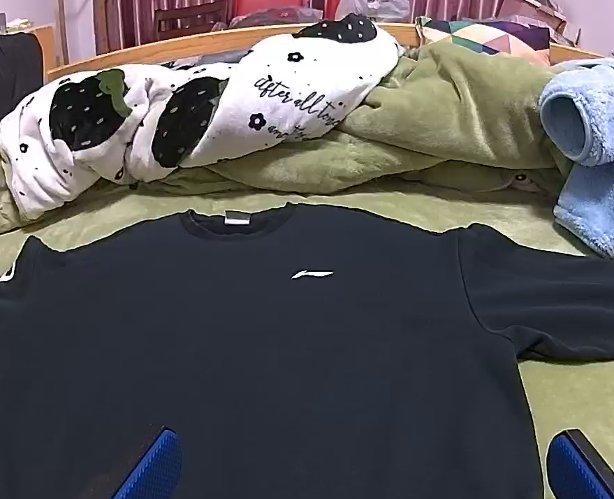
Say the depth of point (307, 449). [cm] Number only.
29.8
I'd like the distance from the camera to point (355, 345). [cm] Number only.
39.3
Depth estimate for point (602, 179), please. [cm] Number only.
50.8
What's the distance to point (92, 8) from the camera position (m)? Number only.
2.140
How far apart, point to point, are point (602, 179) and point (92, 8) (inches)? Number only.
110.4
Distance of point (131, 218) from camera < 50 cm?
nope
